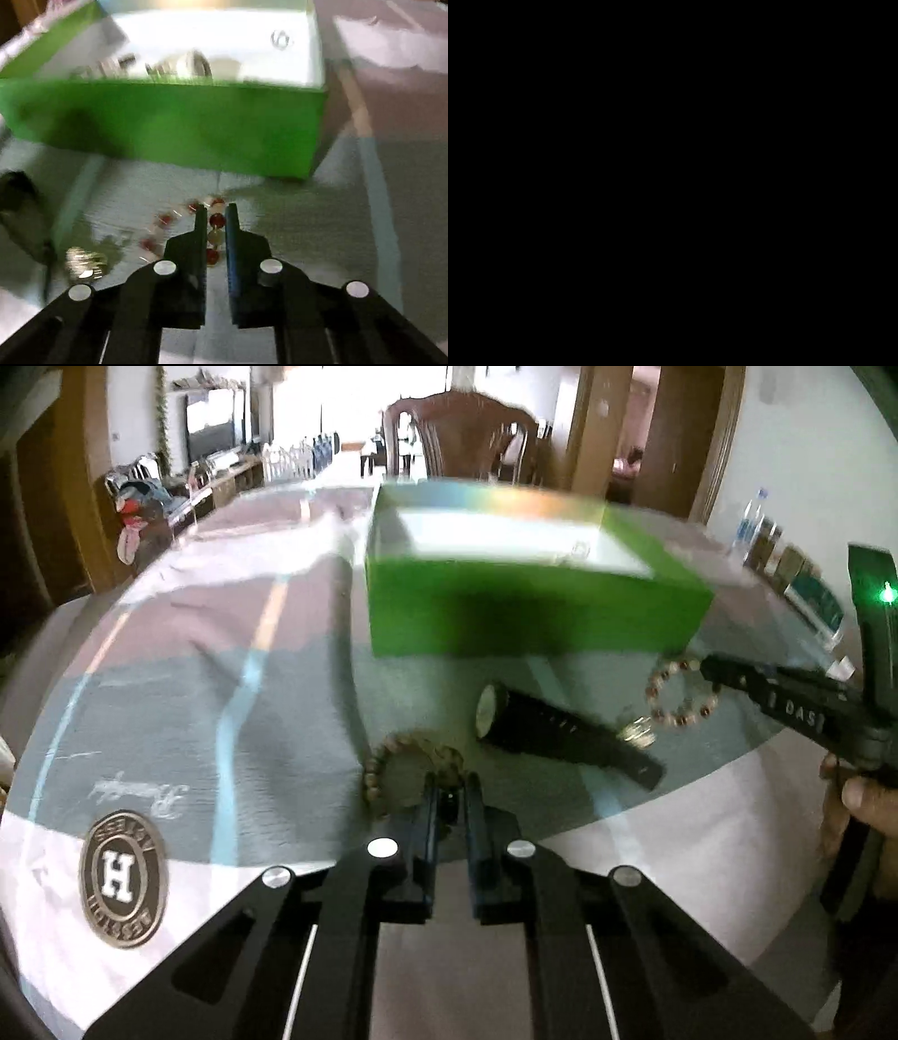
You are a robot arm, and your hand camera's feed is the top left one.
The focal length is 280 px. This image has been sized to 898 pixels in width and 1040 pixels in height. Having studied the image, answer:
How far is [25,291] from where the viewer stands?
138mm

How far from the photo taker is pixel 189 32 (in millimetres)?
297

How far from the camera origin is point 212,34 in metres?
0.29

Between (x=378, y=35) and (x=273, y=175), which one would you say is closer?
(x=273, y=175)

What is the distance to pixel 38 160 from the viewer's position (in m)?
0.21

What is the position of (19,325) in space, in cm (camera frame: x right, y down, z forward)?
(-12.5, 9.7, 12.3)

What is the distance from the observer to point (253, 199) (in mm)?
173

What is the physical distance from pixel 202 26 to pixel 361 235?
0.905 feet

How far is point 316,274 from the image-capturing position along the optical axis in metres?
0.14

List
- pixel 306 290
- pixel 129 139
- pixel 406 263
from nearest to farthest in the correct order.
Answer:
1. pixel 306 290
2. pixel 406 263
3. pixel 129 139

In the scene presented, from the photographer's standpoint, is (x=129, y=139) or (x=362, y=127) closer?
(x=129, y=139)

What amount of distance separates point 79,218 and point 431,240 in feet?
0.76

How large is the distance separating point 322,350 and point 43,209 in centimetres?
20.0

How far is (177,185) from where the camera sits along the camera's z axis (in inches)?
7.20

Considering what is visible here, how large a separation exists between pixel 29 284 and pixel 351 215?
210mm

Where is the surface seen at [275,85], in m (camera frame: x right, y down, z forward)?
(0.024, -0.044, 0.122)

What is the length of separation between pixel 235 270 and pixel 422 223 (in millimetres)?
145

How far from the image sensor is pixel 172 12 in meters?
0.28

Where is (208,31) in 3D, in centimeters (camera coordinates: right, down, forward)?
(-1.7, -17.5, 29.1)

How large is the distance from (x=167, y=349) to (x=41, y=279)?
0.09 m

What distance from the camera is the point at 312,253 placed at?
0.15m

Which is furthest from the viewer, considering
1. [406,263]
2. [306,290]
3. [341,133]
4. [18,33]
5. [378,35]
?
[18,33]
